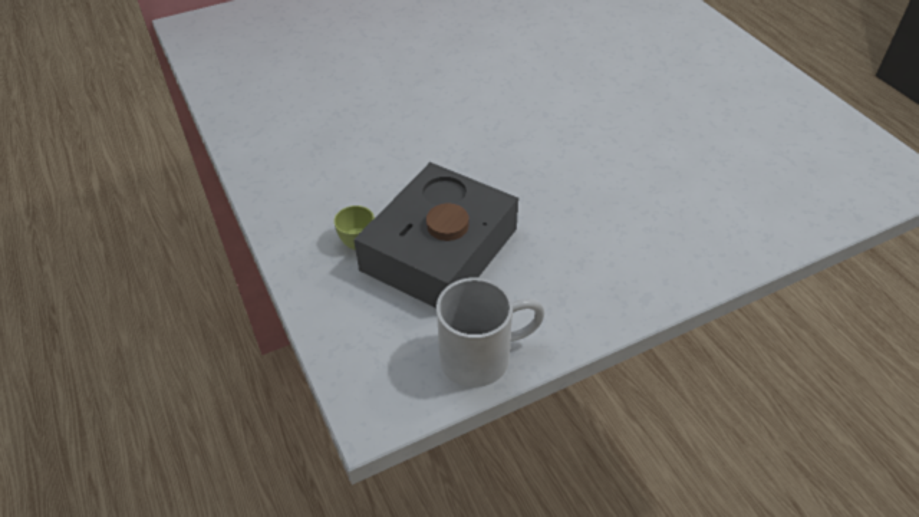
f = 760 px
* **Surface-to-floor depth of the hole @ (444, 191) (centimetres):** 0.7
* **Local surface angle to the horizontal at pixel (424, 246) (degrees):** 0
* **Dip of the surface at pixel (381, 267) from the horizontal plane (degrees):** 90
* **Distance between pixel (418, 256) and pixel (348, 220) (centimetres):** 12.8
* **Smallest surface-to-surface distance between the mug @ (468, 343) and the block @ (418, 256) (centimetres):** 2.5
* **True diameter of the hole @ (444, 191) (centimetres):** 5.0
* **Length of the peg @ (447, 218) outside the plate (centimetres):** 1.2
